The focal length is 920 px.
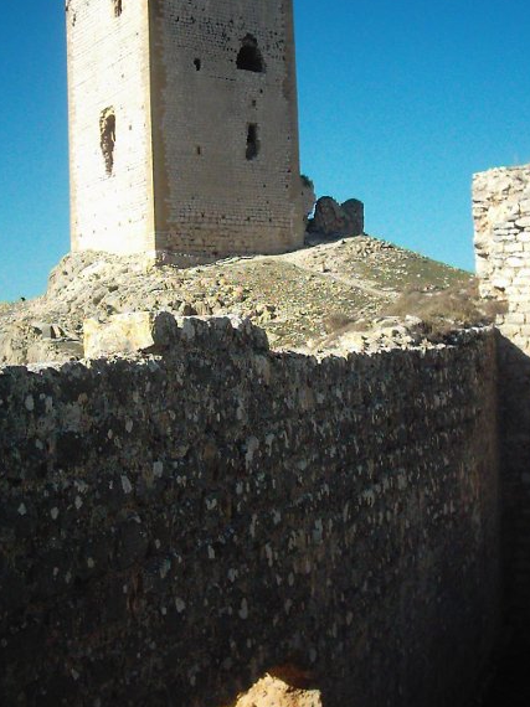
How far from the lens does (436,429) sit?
7.67 m

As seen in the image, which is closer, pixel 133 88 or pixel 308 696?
pixel 308 696

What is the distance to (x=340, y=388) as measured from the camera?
18.9 ft

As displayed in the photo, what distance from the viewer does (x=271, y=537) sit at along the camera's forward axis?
4.77 metres

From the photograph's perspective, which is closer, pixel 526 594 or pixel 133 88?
pixel 526 594

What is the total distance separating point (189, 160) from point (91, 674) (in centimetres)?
1973

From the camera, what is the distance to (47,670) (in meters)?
3.12

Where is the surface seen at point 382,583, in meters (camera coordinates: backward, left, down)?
(-6.31, -0.80, 1.57)

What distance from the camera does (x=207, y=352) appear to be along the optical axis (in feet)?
14.2

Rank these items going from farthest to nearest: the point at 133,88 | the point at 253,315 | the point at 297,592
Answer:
the point at 133,88, the point at 253,315, the point at 297,592

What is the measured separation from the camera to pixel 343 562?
5684 millimetres

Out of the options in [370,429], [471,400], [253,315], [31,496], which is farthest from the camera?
[253,315]

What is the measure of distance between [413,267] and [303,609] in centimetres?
1874

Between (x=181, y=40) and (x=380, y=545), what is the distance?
722 inches

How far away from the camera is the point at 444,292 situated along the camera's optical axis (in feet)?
37.1

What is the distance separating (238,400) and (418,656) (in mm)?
3491

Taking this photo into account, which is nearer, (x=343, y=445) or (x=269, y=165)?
(x=343, y=445)

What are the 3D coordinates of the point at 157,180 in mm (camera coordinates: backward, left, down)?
(-21614, 2545, -4080)

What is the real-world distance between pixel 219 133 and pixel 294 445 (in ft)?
60.9

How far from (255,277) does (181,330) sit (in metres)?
17.1

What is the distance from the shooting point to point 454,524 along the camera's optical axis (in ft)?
26.5

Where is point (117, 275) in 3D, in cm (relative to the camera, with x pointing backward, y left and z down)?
(-2196, 353, -185)

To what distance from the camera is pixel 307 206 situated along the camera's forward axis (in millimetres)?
26515
